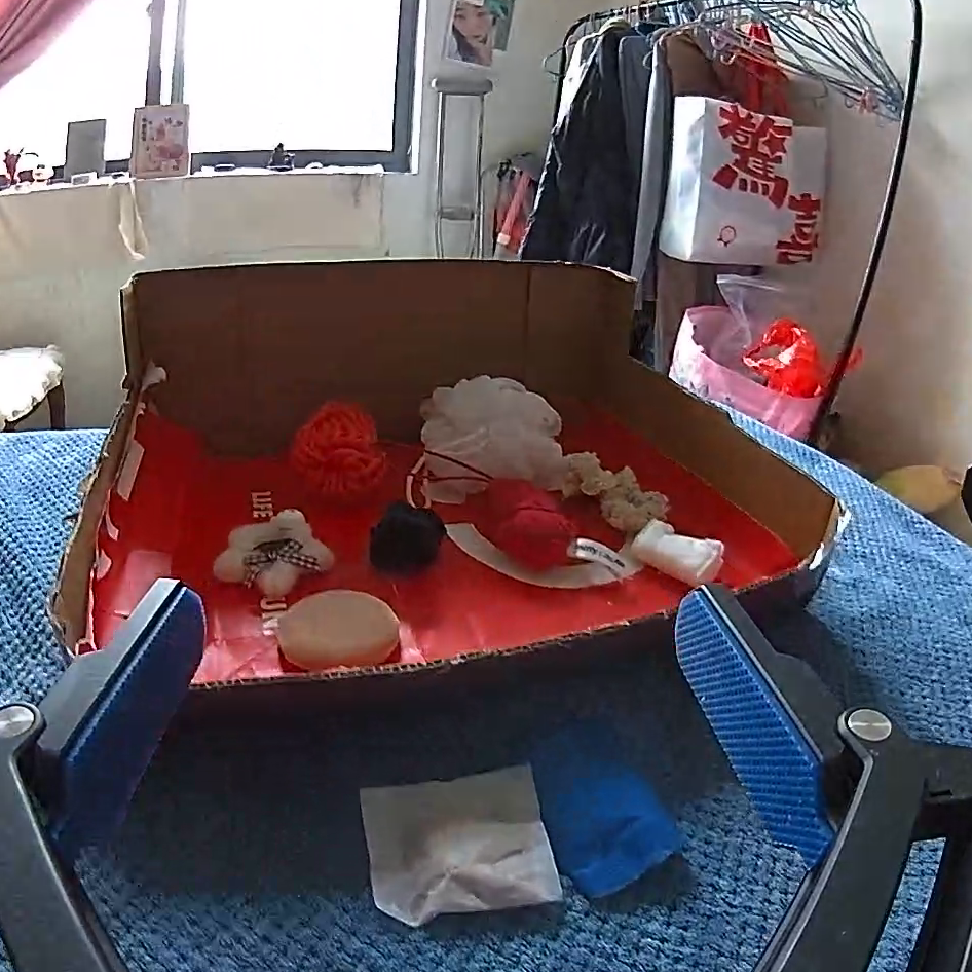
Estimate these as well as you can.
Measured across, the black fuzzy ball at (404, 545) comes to 3.6 cm.
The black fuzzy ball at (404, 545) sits 31.6 cm from the camera.
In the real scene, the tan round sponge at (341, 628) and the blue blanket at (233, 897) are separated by 13.3 cm, point to point.
